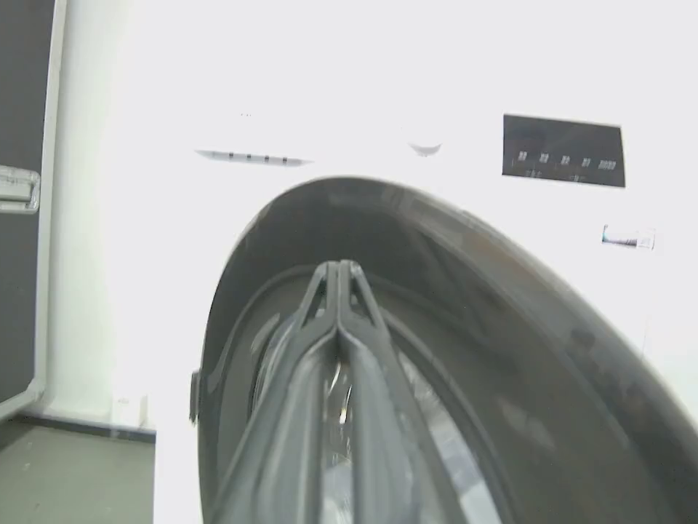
Question: Quick one: depth of the point at x=55, y=358 in meters?
Answer: 1.00

Question: Estimate how far from the lens the point at x=89, y=414 is. (in meters)
Answer: 1.01

Question: How do the point at x=115, y=236 and the point at x=621, y=147 compare, which is closer to the camera?
Answer: point at x=621, y=147

Question: What's the distance to the point at x=545, y=203 from the camera position in meters?
Answer: 0.44

